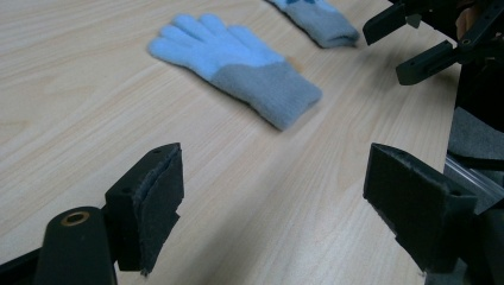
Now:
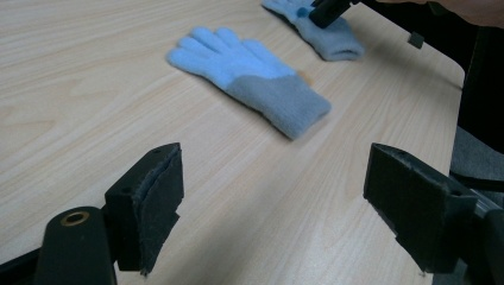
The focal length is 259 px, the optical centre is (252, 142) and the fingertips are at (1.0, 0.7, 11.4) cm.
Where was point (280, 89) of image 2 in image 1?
[267, 78]
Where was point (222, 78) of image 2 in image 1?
[207, 69]
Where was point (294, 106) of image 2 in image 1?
[282, 95]
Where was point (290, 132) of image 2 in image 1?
[279, 123]
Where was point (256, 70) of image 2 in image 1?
[242, 58]
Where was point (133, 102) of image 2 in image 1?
[112, 98]
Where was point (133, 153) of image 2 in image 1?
[113, 152]
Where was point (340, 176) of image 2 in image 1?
[332, 166]
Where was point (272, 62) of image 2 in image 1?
[260, 49]
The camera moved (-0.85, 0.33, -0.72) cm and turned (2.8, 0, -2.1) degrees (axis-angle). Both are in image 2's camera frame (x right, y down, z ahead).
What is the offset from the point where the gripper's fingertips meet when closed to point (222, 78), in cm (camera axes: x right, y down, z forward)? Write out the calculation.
Same point in image 1: (207, 69)
Lens distortion: small
Corrected for the turn = (207, 69) rotated by (-2.8, 0, 2.1) degrees = (210, 81)
Disparity in x = 210 - 222 = -12 px
Pixels from centre = 210 - 252 = -42 px
Depth = (focal length × move right - pixels from centre × move ahead) / disparity = (259 × (-0.85) - (-42) × (-0.72)) / (-12) = (-220.15 - 30.24) / (-12) = -250.39 / (-12) = 20.9 cm
Right of the camera = (x - centre x) × depth / focal length = (222 - 252) × 20.9 / 259 = -2.4 cm
Down from the camera = (y - centre y) × depth / focal length = (78 - 142) × 20.9 / 259 = -5.2 cm
From the fingertips = (right, down, depth) - fingertips = (-2.4, -5.2, 20.9) - (1.0, 0.7, 11.4) = (-3.4, -5.9, 9.5) cm
If I closed now, would that point be between the fingertips? no
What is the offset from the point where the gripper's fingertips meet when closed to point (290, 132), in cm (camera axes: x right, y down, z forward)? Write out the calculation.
Same point in image 1: (279, 123)
Lens distortion: small
Corrected for the turn = (279, 123) rotated by (-2.8, 0, 2.1) degrees = (279, 137)
Disparity in x = 279 - 290 = -11 px
Pixels from centre = 279 - 252 = 27 px
Depth = (focal length × move right - pixels from centre × move ahead) / disparity = (259 × (-0.85) - 27 × (-0.72)) / (-11) = (-220.15 - (-19.44)) / (-11) = -200.71 / (-11) = 18.2 cm
Right of the camera = (x - centre x) × depth / focal length = (290 - 252) × 18.2 / 259 = 2.7 cm
Down from the camera = (y - centre y) × depth / focal length = (132 - 142) × 18.2 / 259 = -0.7 cm
From the fingertips = (right, down, depth) - fingertips = (2.7, -0.7, 18.2) - (1.0, 0.7, 11.4) = (1.7, -1.4, 6.8) cm
If I closed now, would that point be between the fingertips? no
